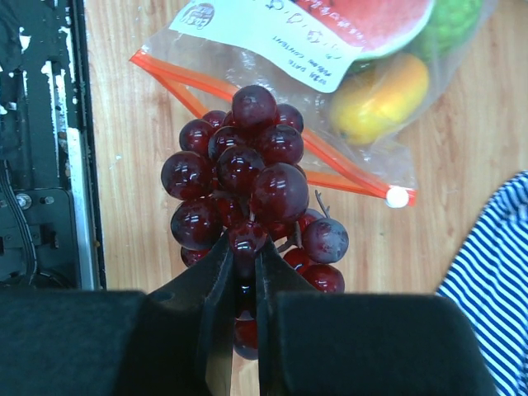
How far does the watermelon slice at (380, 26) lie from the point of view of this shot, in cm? Approximately 24.4 centimetres.
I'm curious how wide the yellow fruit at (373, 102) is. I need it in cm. Approximately 5.9 centimetres.
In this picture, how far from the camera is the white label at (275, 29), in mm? Approximately 223 millimetres.
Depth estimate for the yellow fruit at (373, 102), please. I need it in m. Approximately 0.279 metres.
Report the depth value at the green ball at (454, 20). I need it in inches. Approximately 11.1 inches.
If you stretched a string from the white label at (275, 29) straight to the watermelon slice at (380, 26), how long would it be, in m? Approximately 0.085 metres.
